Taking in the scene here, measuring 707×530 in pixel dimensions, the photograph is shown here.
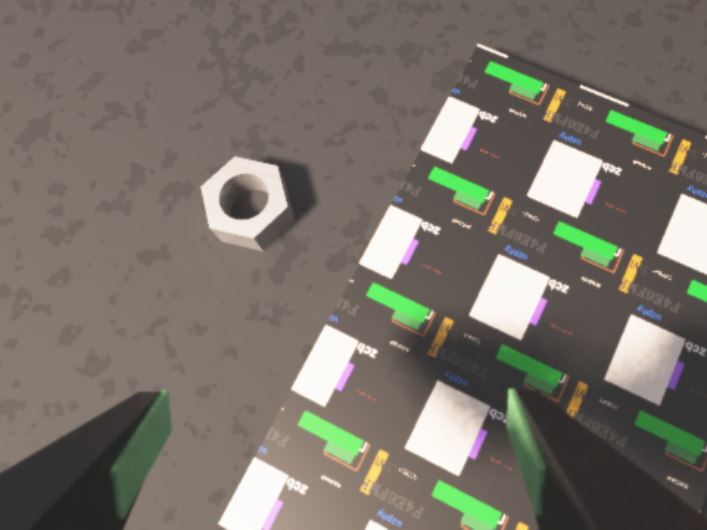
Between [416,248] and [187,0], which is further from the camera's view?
[187,0]

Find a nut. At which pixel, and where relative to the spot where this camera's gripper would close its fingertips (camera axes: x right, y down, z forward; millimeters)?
(236, 186), offset (-46, -68, 127)

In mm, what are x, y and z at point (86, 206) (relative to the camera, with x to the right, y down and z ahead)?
(-115, -25, 309)

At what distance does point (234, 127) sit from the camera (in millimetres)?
313

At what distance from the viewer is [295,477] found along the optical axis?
0.25 meters

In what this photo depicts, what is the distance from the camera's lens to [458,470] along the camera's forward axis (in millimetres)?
245

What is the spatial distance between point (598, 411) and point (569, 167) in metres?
0.10

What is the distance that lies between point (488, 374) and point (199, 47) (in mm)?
200

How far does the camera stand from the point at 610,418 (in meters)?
0.24

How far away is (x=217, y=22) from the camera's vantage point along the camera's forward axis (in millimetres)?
330

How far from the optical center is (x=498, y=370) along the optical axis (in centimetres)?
25.4

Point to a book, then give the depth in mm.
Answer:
(532,292), 261 mm

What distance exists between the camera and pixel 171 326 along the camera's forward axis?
289 millimetres

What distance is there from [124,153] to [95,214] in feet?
0.10

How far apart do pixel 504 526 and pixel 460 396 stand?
1.84 inches

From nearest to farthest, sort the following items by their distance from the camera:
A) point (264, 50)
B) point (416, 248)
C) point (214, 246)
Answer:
point (416, 248)
point (214, 246)
point (264, 50)

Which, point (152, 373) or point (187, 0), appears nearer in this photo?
point (152, 373)

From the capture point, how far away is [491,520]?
0.24 m

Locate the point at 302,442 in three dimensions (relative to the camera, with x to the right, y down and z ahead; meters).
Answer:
(-0.018, 0.065, 0.254)
